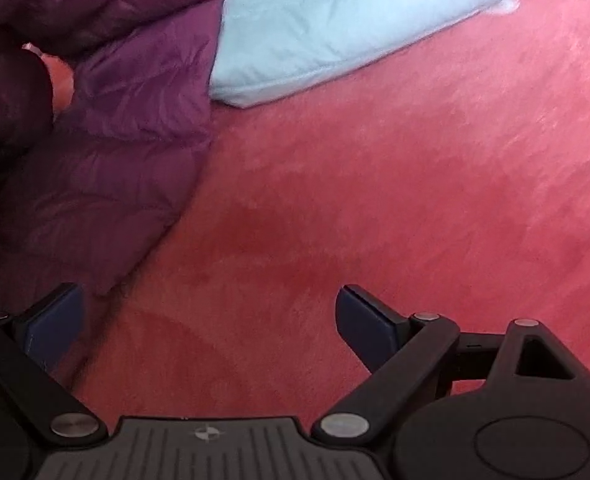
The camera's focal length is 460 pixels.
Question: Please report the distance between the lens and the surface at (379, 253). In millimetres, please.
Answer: Around 199 millimetres.

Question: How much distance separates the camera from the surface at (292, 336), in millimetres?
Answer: Around 187 millimetres.

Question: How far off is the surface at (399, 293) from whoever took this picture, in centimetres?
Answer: Around 18.5 centimetres.

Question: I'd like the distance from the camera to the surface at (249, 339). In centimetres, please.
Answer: Around 19.2 centimetres.

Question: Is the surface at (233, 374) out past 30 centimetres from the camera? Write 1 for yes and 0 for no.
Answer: 0

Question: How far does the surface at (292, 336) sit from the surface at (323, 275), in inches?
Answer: Around 1.2 inches.

